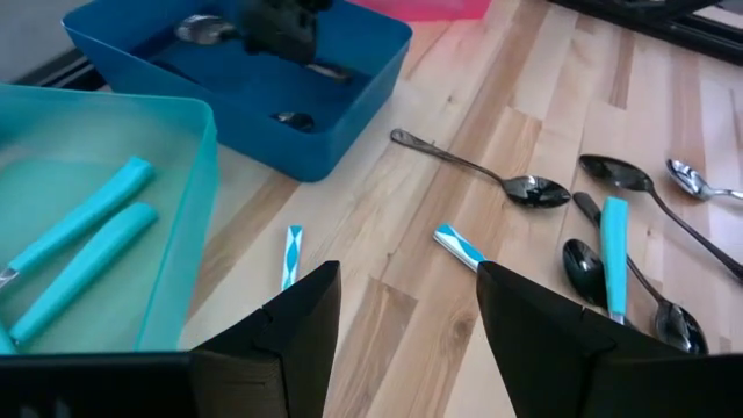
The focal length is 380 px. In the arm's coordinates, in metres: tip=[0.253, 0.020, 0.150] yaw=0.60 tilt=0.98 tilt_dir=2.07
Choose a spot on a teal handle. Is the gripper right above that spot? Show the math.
Teal handle: pixel (135, 218)
Where the gripper would land: (357, 388)
Gap right in the picture ≈ -0.166 m
Gap up in the picture ≈ 0.106 m
Picture right, in the arm's axes = (cos(yaw), sin(yaw)) = (cos(0.60), sin(0.60)) = (0.825, 0.565)
Picture up, in the arm's axes = (-sin(yaw), cos(yaw)) = (-0.565, 0.825)
Move = gap right × picture right + gap up × picture up = -0.166 × (0.825, 0.565) + 0.106 × (-0.565, 0.825) = (-0.197, -0.006) m
Target = tip + move = (0.253, 0.020) + (-0.197, -0.006) = (0.056, 0.014) m
Distance to move = √((-0.197)² + (-0.006)²) = 0.197 m
Lined up (within 0.02 m)? 0.197 ≥ 0.02, so no
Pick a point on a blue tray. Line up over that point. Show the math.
Blue tray: pixel (253, 86)
Where the gripper would land: (357, 388)
Gap right in the picture ≈ -0.115 m
Gap up in the picture ≈ 0.281 m
Picture right, in the arm's axes = (cos(yaw), sin(yaw)) = (cos(0.60), sin(0.60)) = (0.825, 0.565)
Picture up, in the arm's axes = (-sin(yaw), cos(yaw)) = (-0.565, 0.825)
Move = gap right × picture right + gap up × picture up = -0.115 × (0.825, 0.565) + 0.281 × (-0.565, 0.825) = (-0.254, 0.167) m
Target = tip + move = (0.253, 0.020) + (-0.254, 0.167) = (-0.001, 0.187) m
Distance to move = √((-0.254)² + 0.167²) = 0.304 m
Lined up to begin with (within 0.02 m)? 0.304 ≥ 0.02, so no
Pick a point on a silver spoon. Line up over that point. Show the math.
Silver spoon: pixel (687, 178)
Where the gripper would land: (357, 388)
Gap right in the picture ≈ 0.325 m
Gap up in the picture ≈ 0.197 m
Picture right, in the arm's axes = (cos(yaw), sin(yaw)) = (cos(0.60), sin(0.60)) = (0.825, 0.565)
Picture up, in the arm's axes = (-sin(yaw), cos(yaw)) = (-0.565, 0.825)
Move = gap right × picture right + gap up × picture up = 0.325 × (0.825, 0.565) + 0.197 × (-0.565, 0.825) = (0.157, 0.346) m
Target = tip + move = (0.253, 0.020) + (0.157, 0.346) = (0.410, 0.366) m
Distance to move = √(0.157² + 0.346²) = 0.380 m
Lined up to begin with (within 0.02 m)? 0.380 ≥ 0.02, so no
